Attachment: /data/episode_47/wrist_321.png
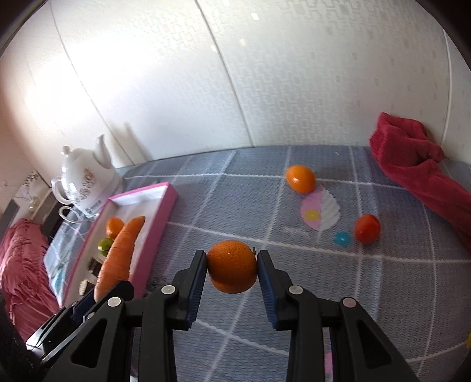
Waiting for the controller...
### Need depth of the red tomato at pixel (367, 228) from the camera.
5.6 in

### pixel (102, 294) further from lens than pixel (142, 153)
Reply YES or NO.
NO

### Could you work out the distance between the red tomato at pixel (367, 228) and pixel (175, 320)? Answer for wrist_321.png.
6.9 in

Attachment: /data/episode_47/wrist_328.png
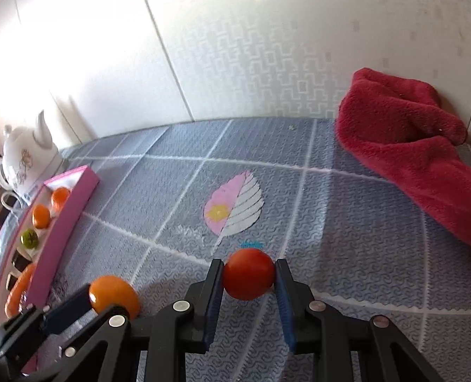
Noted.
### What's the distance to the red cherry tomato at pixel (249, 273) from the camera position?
4.1 in

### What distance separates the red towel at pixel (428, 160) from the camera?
3.8 in

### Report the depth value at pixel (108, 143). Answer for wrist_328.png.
14.2 in

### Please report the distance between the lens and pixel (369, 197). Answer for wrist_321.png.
7.3 in

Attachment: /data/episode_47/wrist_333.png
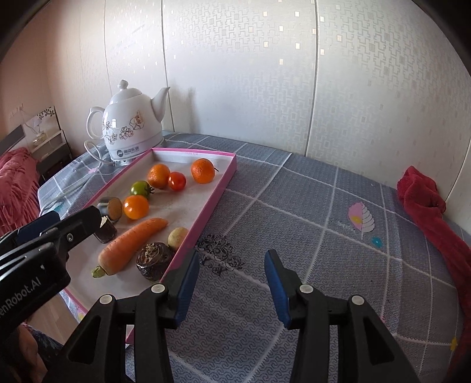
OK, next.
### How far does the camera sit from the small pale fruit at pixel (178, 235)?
7.1 in

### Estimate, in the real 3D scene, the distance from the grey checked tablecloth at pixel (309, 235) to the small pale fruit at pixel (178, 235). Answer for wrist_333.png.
6.0 in

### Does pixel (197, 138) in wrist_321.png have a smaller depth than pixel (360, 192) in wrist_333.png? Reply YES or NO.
NO

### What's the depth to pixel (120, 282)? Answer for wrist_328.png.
4.9 in

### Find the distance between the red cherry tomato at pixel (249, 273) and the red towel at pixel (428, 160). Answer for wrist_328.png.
5.3 in

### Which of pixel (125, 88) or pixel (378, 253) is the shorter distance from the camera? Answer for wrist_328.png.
pixel (378, 253)

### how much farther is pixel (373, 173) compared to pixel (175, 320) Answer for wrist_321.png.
5.7 in

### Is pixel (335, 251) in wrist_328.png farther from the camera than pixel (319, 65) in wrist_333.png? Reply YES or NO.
NO

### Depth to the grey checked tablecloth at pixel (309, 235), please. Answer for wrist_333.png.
8.0 in

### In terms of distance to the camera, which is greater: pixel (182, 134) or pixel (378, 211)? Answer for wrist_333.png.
pixel (182, 134)

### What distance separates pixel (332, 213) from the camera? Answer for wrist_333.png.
9.0 in

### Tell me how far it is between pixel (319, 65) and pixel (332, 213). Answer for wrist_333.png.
10.5 in

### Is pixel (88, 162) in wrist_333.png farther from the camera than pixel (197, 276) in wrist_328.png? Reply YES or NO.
YES

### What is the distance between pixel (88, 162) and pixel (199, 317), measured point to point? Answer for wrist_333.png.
20.1 in

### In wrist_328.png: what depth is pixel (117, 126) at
14.8 in

